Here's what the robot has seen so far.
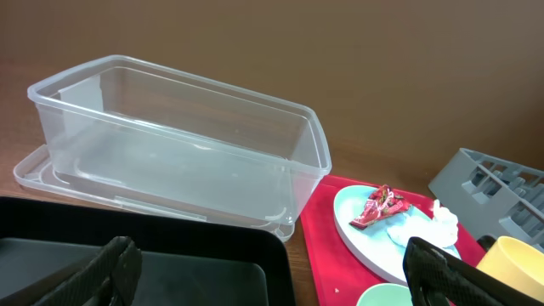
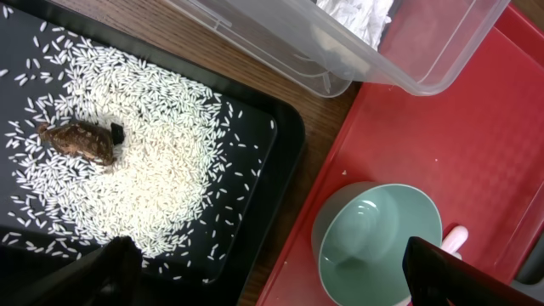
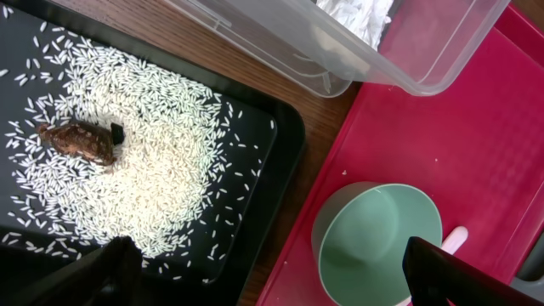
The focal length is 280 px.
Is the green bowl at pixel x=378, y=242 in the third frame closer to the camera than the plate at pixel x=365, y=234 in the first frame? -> Yes
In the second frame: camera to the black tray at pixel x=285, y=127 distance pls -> 23.2 centimetres
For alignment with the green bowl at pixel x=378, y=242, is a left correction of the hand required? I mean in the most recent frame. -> No
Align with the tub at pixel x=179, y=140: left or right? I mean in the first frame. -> Left
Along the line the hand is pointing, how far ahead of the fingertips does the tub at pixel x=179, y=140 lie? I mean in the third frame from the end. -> 17.5 centimetres
